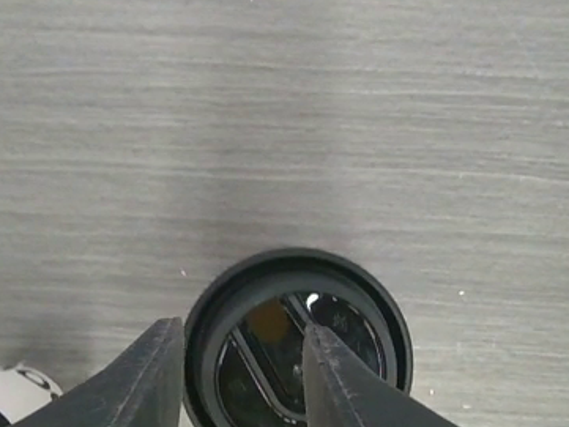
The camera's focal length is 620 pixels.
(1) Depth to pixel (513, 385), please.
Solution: ~34.6 cm.
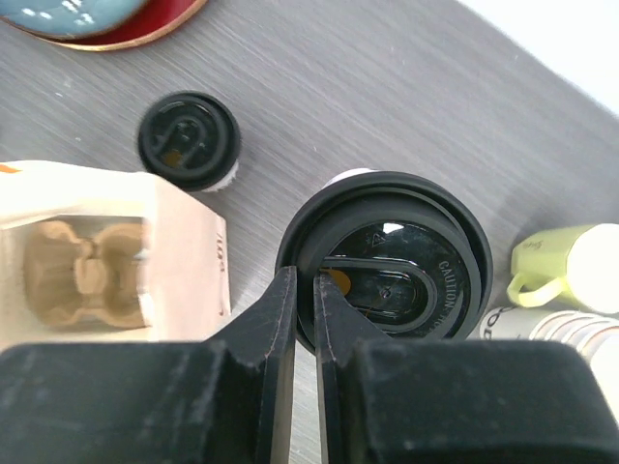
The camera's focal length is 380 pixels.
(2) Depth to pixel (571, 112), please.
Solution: ~48.2 cm.
